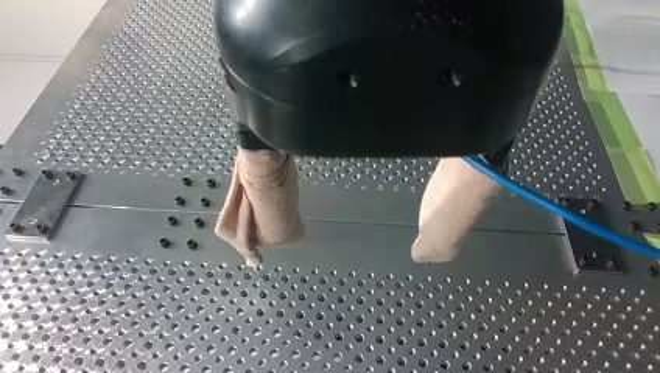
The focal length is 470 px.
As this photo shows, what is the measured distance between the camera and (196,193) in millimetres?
577

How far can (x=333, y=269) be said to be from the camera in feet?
1.670

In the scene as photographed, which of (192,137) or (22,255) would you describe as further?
(192,137)

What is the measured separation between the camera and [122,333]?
1.519 feet

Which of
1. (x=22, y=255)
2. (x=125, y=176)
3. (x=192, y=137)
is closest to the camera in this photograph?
(x=22, y=255)

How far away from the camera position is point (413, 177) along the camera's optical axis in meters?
0.595

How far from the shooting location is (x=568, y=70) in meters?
0.732

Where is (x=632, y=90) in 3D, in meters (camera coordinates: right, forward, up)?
(0.440, 0.702, 0.164)

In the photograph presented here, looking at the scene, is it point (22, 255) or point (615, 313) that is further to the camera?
point (22, 255)

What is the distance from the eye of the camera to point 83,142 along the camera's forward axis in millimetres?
632

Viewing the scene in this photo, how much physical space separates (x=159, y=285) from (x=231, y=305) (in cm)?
8.1

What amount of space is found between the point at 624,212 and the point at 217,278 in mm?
474

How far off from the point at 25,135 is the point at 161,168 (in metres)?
0.202

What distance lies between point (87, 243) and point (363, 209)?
31.4 cm

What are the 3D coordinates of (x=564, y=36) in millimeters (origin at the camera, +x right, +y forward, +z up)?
(382, 794, 276)

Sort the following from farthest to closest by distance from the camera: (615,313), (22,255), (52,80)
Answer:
1. (52,80)
2. (22,255)
3. (615,313)

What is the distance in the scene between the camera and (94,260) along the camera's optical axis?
51.6cm

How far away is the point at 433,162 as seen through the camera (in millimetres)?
610

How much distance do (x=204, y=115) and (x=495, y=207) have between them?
410 millimetres

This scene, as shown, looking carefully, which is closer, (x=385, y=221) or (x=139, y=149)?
(x=385, y=221)

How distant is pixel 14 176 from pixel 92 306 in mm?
234

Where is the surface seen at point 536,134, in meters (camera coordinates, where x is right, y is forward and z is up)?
(0.271, 0.642, 0.090)

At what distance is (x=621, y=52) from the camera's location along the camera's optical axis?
76.5cm
